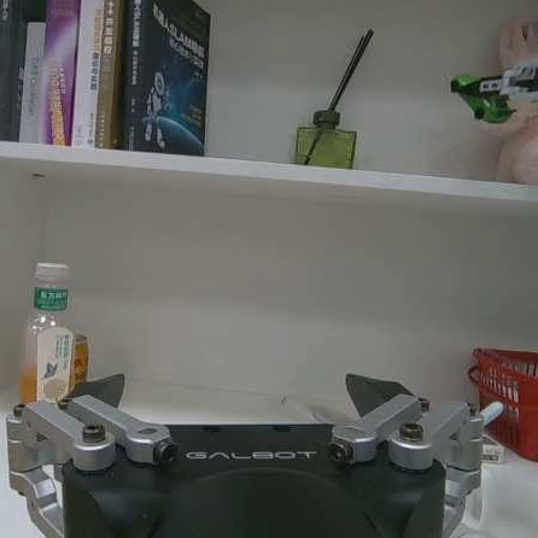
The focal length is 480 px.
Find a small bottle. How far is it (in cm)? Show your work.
Position in the image: (334, 150)
Edge pixels: (297, 135), (356, 141)
Span in pixels = √((356 - 297)² + (141 - 135)²) = 59 px
Physical span ≈ 8.7 cm
Depth = focal length × physical span / span in pixels = 480 × 8.7 / 59 = 70.8 cm
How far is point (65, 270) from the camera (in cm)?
56.3
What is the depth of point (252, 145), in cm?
75.2
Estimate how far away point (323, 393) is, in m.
0.780
